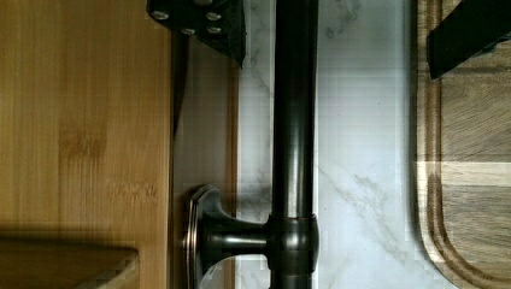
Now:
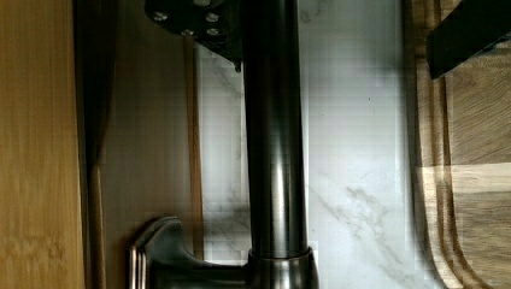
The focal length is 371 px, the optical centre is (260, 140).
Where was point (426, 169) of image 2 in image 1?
[420, 163]
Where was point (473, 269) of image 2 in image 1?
[455, 248]
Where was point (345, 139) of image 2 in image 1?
[356, 135]
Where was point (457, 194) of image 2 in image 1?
[445, 185]
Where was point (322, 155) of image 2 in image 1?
[336, 148]
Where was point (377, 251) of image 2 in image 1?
[378, 229]
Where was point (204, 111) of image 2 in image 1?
[242, 107]
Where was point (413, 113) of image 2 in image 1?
[413, 116]
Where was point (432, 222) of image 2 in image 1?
[422, 206]
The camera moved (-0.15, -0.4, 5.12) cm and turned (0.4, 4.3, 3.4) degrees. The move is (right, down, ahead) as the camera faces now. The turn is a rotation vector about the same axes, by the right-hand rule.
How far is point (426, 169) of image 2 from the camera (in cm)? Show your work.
Match in image 1: (420, 163)
Lens distortion: small
Without the rotation = (420, 163) rotated by (-0.4, -4.3, -3.4) degrees = (389, 156)
Disparity in x = 389 - 426 = -37 px
Pixels from centre = 389 - 260 = 129 px
Depth = (focal length * move right - pixels from centre * move ahead) / disparity = (371 * (-0.15) - 129 * 5.12) / (-37) = (-55.65 - 660.48) / (-37) = -716.13 / (-37) = 19.4 cm
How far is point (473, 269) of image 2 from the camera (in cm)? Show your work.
Match in image 1: (455, 248)
Lens distortion: small
Without the rotation = (455, 248) rotated by (-0.4, -4.3, -3.4) degrees = (427, 236)
Disparity in x = 427 - 473 = -46 px
Pixels from centre = 427 - 260 = 167 px
Depth = (focal length * move right - pixels from centre * move ahead) / disparity = (371 * (-0.15) - 167 * 5.12) / (-46) = (-55.65 - 855.04) / (-46) = -910.69 / (-46) = 19.8 cm
